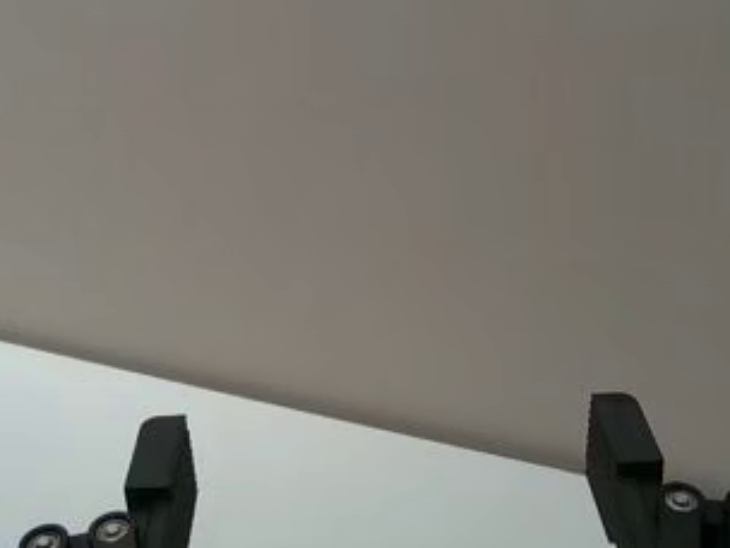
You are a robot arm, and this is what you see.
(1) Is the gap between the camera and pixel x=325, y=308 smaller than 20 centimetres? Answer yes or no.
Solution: no
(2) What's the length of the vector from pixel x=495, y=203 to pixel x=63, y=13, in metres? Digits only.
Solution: 0.231
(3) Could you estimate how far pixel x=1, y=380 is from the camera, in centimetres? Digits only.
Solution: 50.3
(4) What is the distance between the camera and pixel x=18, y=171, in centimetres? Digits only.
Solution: 51.9
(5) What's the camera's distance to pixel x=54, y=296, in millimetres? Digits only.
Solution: 544
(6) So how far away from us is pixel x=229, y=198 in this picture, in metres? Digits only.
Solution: 0.489
